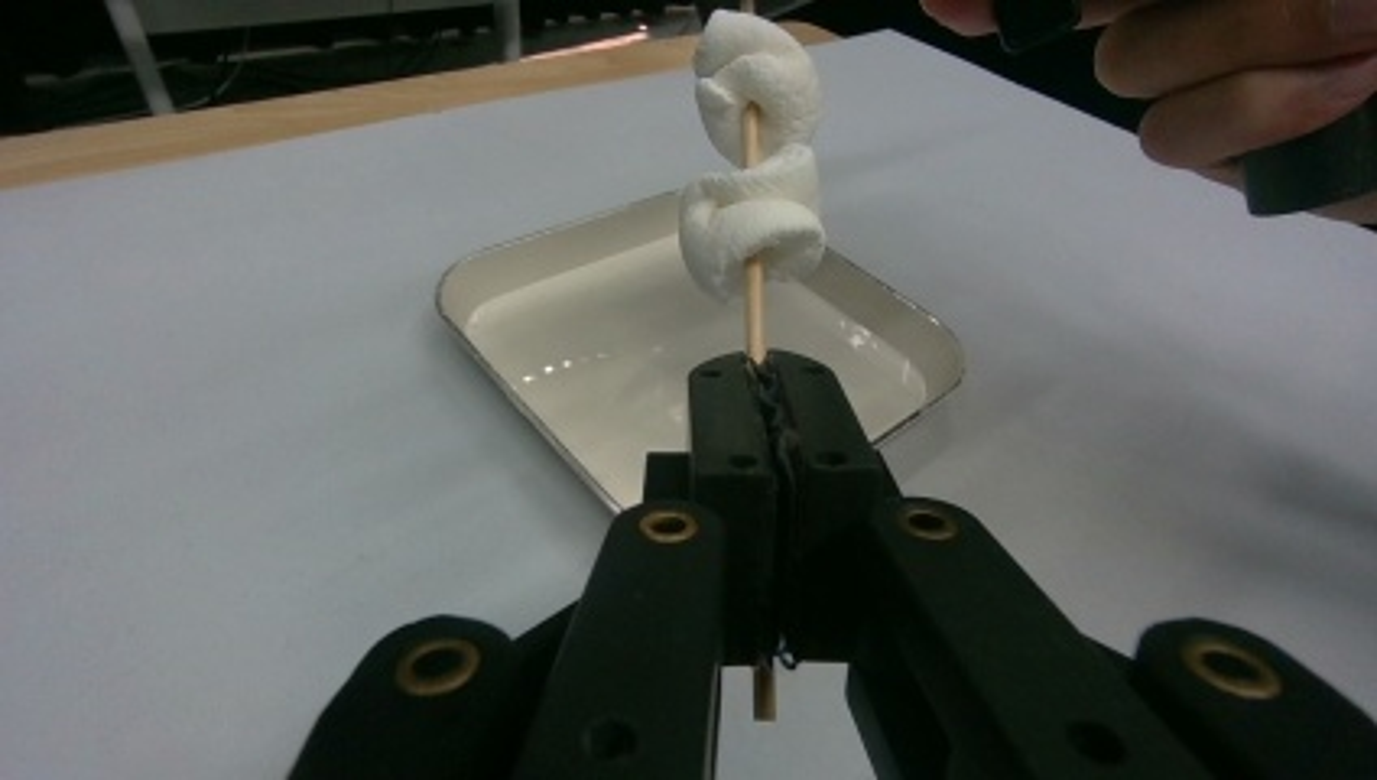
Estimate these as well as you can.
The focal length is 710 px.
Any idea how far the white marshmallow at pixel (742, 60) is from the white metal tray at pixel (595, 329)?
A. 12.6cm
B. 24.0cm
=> A
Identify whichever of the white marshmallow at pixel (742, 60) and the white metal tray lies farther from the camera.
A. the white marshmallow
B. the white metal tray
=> B
